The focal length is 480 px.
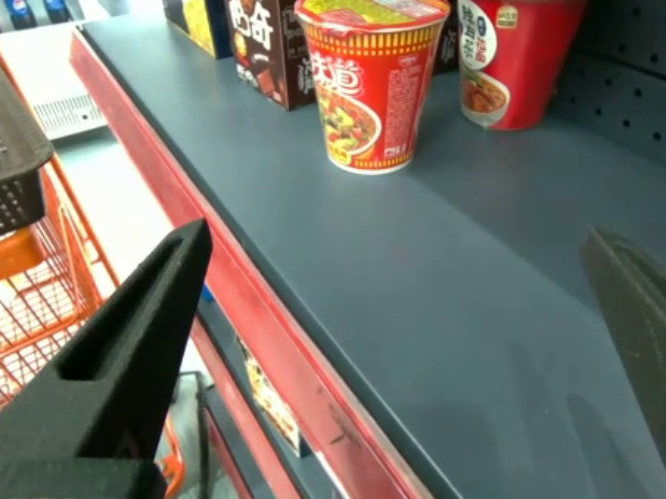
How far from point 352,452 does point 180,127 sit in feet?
1.017

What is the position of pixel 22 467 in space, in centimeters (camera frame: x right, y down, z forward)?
(-3.9, 2.8, 6.5)

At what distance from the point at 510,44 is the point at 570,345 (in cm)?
22.1

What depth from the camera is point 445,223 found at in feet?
1.050

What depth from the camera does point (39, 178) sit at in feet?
1.590

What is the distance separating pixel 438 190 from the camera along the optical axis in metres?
0.344

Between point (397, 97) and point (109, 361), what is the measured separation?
27.1cm

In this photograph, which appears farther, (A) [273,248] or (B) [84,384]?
(A) [273,248]

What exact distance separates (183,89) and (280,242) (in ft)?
0.784

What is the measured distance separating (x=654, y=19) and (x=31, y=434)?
41.5 cm

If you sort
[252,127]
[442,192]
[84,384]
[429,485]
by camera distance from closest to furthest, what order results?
[84,384]
[429,485]
[442,192]
[252,127]

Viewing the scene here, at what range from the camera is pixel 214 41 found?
503mm

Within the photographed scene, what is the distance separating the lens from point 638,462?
20.7 centimetres

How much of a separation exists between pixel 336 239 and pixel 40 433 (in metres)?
0.254

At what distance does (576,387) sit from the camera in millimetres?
233

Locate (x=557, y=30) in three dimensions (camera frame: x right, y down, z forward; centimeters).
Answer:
(16.2, -15.8, 33.9)

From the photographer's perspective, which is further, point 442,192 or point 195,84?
point 195,84

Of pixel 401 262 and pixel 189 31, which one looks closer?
pixel 401 262

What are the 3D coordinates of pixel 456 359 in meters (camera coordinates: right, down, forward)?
(0.065, 0.058, 0.250)

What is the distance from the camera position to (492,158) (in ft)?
1.200

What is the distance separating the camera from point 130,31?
1.882ft

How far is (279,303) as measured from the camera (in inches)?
11.21

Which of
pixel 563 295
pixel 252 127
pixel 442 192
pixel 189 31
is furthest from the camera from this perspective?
pixel 189 31
